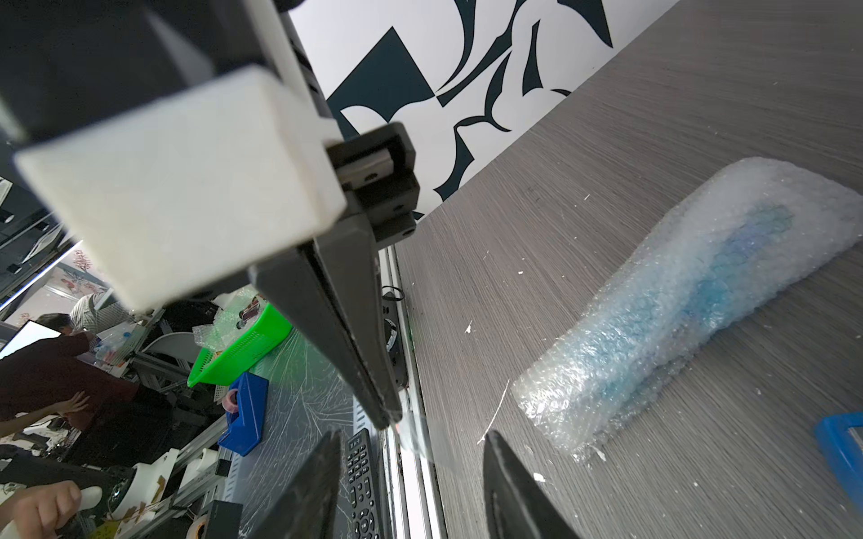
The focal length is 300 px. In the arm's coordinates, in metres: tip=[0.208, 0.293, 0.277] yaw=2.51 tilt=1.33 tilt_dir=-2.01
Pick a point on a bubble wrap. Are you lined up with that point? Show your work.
Bubble wrap: pixel (691, 303)
Going straight down, the gripper lands: below the image
Offset right in the image ≈ 0.122 m
Offset up in the image ≈ 0.125 m
Image right, in the arm's axes = (cos(yaw), sin(yaw)) = (cos(2.51), sin(2.51)) = (-0.807, 0.590)
Image up, in the arm's axes = (-sin(yaw), cos(yaw)) = (-0.590, -0.807)
Move = offset right · image right + offset up · image up = 0.122 · (-0.807, 0.590) + 0.125 · (-0.590, -0.807) = (-0.172, -0.029) m
Goal = tip + move = (0.208, 0.293) + (-0.172, -0.029) = (0.036, 0.264) m
Distance to move = √((-0.172)² + (-0.029)²) = 0.174 m
Lined up (within 0.02 m)? 0.174 ≥ 0.02, so no
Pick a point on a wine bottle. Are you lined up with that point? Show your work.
Wine bottle: pixel (748, 247)
Going straight down, the gripper lands: below the image
Offset right in the image ≈ 0.176 m
Offset up in the image ≈ 0.155 m
Image right, in the arm's axes = (cos(yaw), sin(yaw)) = (cos(2.51), sin(2.51)) = (-0.807, 0.590)
Image up, in the arm's axes = (-sin(yaw), cos(yaw)) = (-0.590, -0.807)
Move = offset right · image right + offset up · image up = 0.176 · (-0.807, 0.590) + 0.155 · (-0.590, -0.807) = (-0.233, -0.021) m
Goal = tip + move = (0.208, 0.293) + (-0.233, -0.021) = (-0.025, 0.272) m
Distance to move = √((-0.233)² + (-0.021)²) = 0.234 m
Lined up (within 0.02 m)? 0.234 ≥ 0.02, so no
